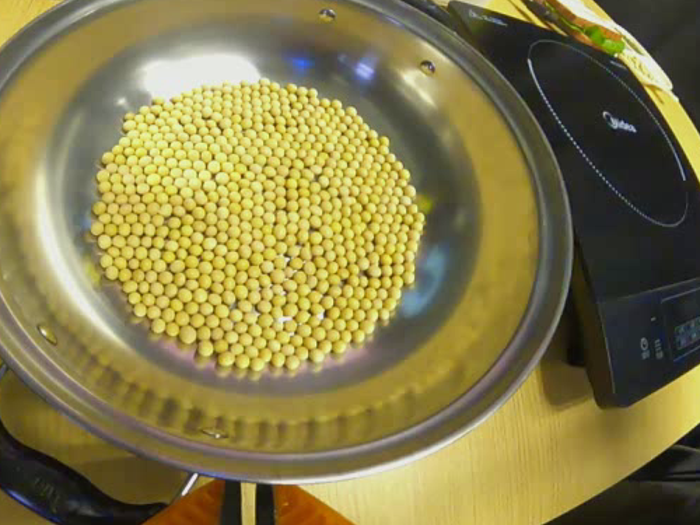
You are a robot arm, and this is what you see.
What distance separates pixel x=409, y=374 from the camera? The z-distance from the camera to pixel x=409, y=374 is 17.4 centimetres.
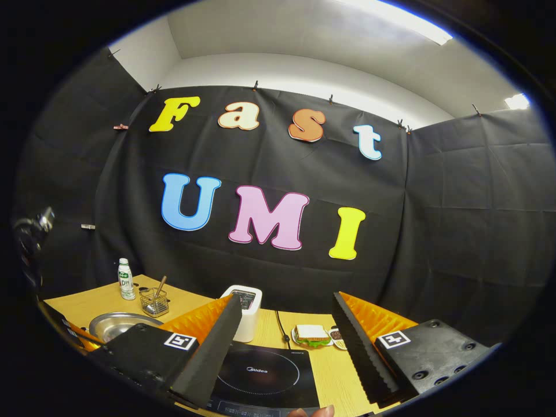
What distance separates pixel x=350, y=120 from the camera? The z-distance from the camera to pixel x=350, y=120 is 113.3 centimetres.
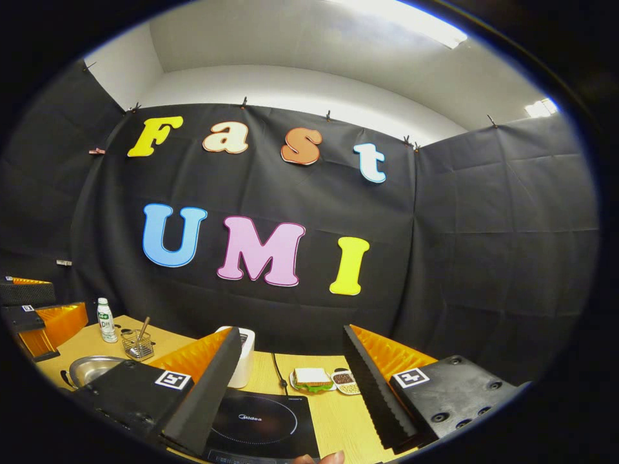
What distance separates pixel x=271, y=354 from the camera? The z-distance from the camera to pixel x=271, y=354 is 69.9 centimetres.
